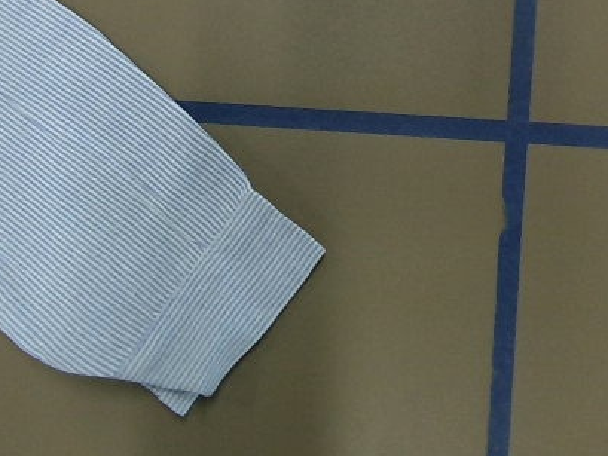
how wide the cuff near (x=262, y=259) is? 4.2 centimetres
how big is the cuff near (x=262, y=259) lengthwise 9.4 centimetres
